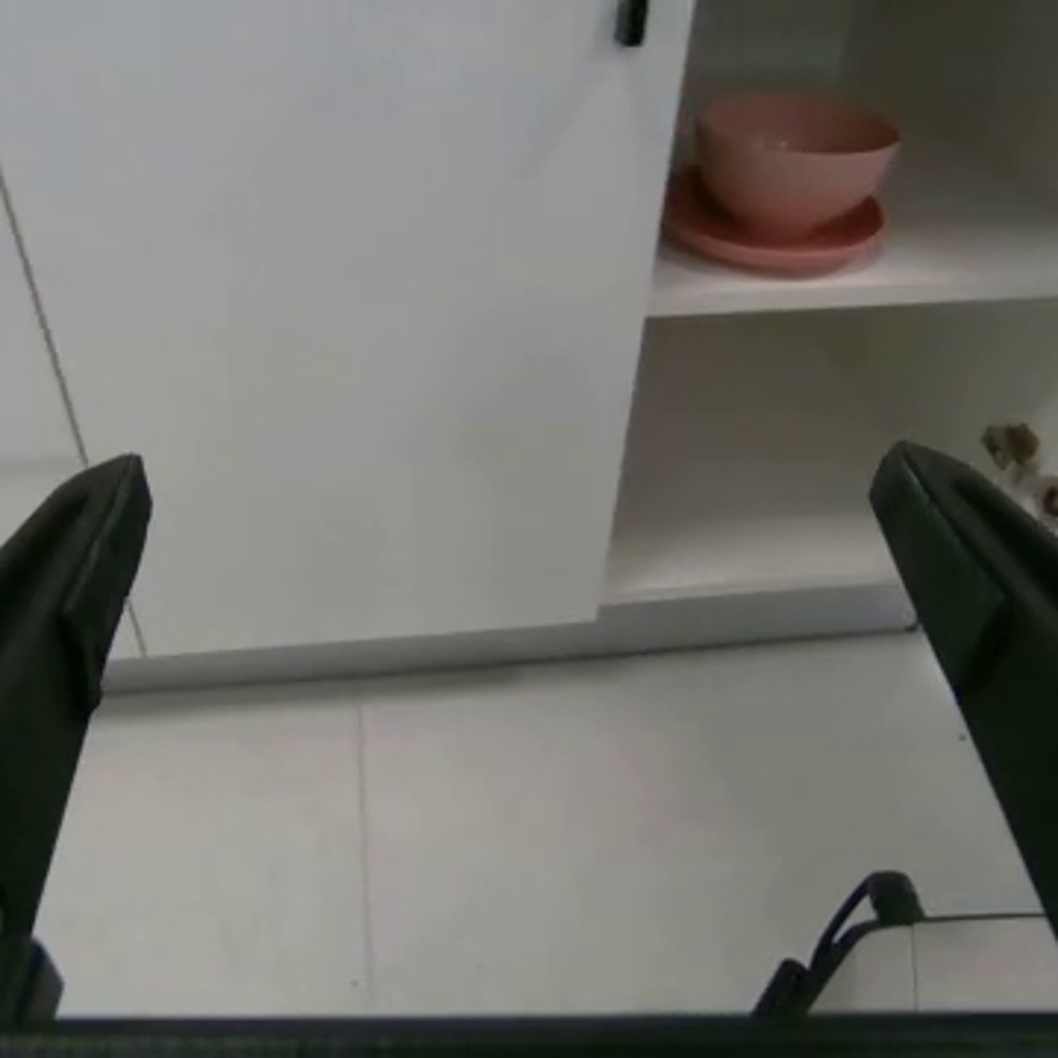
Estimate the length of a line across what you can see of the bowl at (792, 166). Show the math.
Physical size ~ 12.9 cm
Endpoints: (700, 166), (889, 166)
Size in the image = 889 - 700 = 189 px
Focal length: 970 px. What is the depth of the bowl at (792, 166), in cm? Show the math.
Distance from the camera = focal length * physical size / size in the image = 970 * 12.9 / 189 = 66.2 cm
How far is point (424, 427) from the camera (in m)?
0.677
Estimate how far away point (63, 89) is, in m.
0.519
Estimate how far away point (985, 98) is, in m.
0.835
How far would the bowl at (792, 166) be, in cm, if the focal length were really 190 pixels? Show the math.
Distance from the camera = focal length * physical size / size in the image = 190 * 12.9 / 189 = 13.0 cm
